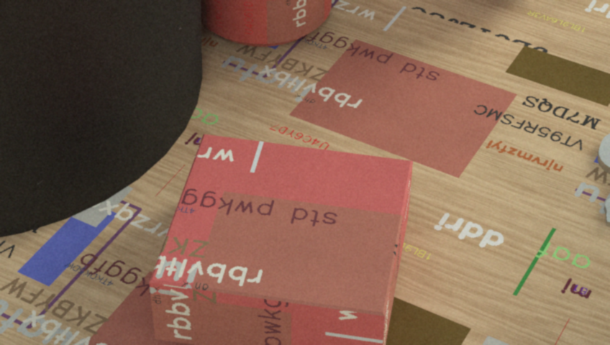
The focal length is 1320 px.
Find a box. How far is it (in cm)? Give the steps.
Location: (282, 246)
Endpoints: (166, 235), (399, 265)
Apparent size = √((399 − 166)² + (265 − 235)²) = 235 px
Actual size ≈ 8.0 cm
Distance = focal length × actual size / apparent size = 1320 × 8.0 / 235 = 44.9 cm
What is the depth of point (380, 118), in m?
0.538
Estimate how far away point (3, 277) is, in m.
0.472
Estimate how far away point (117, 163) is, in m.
0.495
